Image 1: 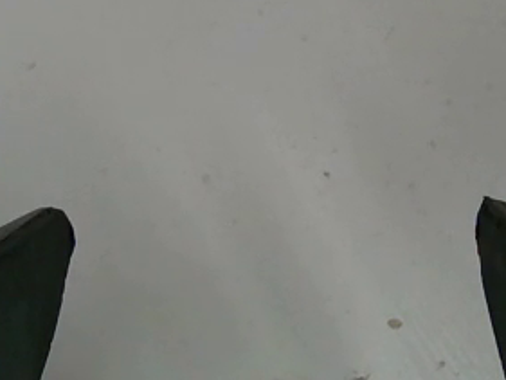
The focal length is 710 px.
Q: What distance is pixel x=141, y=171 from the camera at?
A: 34.1 cm
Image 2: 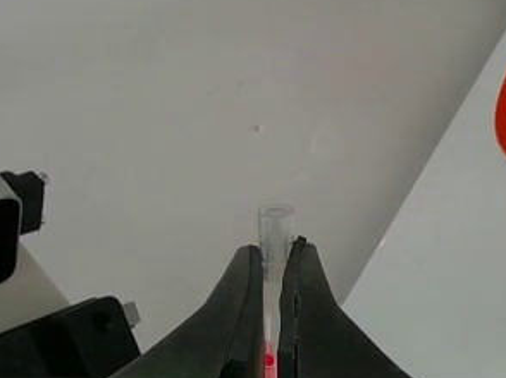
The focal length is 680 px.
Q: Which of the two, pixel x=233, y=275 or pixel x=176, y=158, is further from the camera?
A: Pixel x=176, y=158
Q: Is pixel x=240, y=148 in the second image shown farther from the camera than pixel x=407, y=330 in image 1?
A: Yes
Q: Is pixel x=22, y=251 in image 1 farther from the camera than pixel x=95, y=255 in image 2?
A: No
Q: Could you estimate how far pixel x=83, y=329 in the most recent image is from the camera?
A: 23.9 cm
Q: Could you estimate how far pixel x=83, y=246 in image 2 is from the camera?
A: 70.4 cm
